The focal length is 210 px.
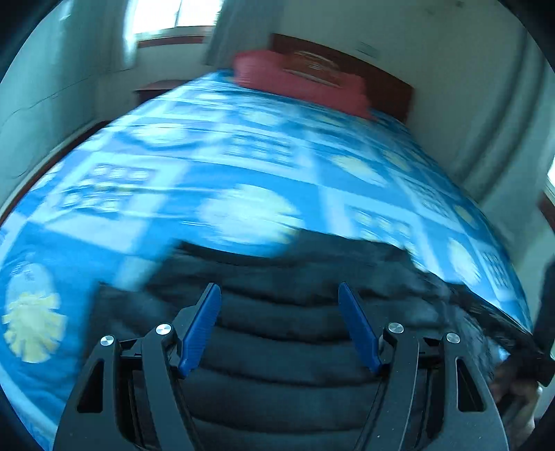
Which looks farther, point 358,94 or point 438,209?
point 358,94

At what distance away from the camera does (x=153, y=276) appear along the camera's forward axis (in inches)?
7.31

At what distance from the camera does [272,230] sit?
0.908ft

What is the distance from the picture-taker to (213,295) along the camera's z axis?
0.343 ft

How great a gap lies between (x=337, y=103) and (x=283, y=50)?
589 mm

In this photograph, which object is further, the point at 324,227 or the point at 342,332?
the point at 324,227

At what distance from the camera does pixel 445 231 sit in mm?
411

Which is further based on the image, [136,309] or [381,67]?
[381,67]

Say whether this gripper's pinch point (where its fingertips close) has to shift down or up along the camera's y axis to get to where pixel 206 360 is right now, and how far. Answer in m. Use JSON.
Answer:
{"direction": "down", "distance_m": 0.070}

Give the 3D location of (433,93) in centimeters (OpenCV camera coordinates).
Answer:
(104.1, -93.8, 92.3)

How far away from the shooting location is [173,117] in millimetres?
467

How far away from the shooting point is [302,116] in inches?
26.58

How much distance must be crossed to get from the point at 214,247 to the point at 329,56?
4.906ft

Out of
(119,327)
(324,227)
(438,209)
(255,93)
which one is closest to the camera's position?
(119,327)

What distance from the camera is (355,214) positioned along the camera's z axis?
0.350 m

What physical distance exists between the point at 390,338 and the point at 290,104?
2.973 feet

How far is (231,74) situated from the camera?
99.3cm

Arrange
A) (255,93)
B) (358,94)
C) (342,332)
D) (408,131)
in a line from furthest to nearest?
(408,131) → (358,94) → (255,93) → (342,332)

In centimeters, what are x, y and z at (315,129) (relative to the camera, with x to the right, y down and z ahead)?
(11.1, -32.2, 60.8)

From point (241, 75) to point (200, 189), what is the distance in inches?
38.67

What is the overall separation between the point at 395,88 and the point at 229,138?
4.760 ft

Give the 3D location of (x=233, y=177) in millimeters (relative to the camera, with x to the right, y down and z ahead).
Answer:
(-75, -89, 334)

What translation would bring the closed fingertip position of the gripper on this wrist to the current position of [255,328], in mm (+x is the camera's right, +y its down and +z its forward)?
(-21, 51, 45)

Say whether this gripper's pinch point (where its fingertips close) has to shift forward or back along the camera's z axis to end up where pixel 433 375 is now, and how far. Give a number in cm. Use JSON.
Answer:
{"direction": "back", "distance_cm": 7.8}

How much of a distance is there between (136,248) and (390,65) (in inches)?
70.01

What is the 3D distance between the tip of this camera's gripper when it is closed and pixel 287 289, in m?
0.084

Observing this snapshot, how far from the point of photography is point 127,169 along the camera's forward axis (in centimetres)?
28.5
